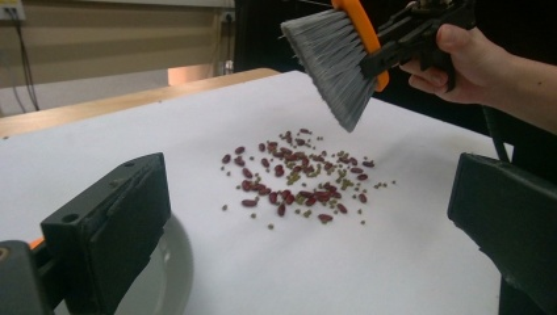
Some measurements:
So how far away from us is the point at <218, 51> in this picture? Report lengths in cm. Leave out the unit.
185.5
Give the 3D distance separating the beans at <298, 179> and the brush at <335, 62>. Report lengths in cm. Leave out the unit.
13.9
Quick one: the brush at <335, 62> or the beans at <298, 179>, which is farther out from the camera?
beans
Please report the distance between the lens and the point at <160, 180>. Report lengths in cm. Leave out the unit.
8.5
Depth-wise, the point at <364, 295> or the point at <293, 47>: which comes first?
point at <364, 295>
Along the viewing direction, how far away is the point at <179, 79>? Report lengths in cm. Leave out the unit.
175.2
